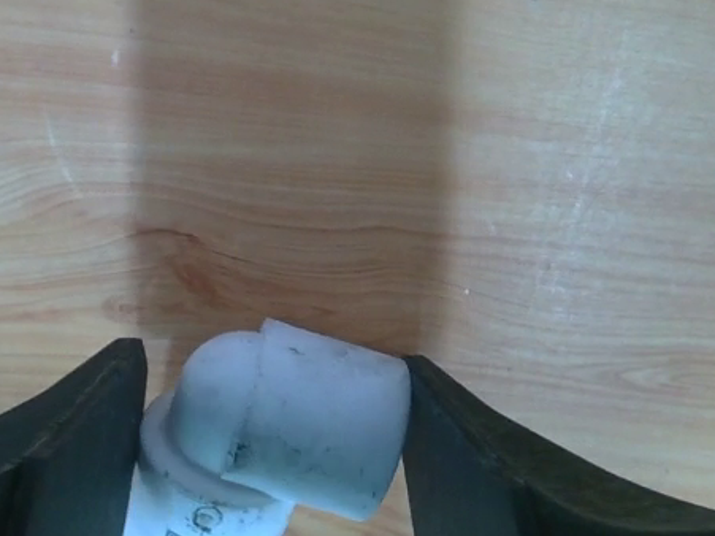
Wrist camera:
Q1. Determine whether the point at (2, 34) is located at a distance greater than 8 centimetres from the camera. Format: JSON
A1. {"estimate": true}

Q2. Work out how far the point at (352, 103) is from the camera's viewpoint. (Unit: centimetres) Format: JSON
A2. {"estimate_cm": 12.5}

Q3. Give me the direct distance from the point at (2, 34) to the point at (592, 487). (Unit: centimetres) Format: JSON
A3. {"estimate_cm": 12.1}

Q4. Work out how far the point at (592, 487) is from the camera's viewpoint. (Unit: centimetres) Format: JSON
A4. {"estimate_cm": 8.0}

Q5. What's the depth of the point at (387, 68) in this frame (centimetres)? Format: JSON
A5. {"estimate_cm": 12.2}

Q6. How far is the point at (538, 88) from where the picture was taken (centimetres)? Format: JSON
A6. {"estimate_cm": 12.3}

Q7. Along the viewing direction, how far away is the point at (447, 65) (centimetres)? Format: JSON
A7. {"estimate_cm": 12.2}

